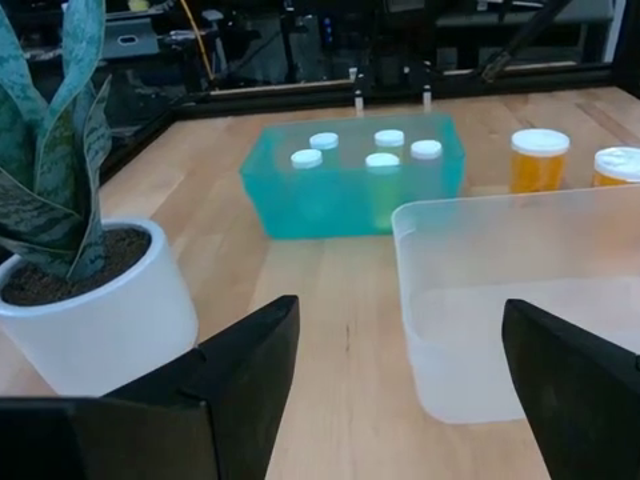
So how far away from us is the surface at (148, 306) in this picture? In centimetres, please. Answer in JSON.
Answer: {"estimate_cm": 26.4}
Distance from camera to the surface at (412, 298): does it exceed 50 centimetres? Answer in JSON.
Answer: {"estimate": false}
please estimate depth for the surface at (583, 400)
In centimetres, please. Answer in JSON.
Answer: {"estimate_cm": 6.7}
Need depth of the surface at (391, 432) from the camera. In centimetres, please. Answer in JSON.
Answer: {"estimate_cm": 22.8}
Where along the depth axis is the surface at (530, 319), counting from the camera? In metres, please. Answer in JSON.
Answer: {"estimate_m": 0.086}
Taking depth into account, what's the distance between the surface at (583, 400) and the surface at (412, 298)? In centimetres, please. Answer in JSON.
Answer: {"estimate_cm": 24.8}
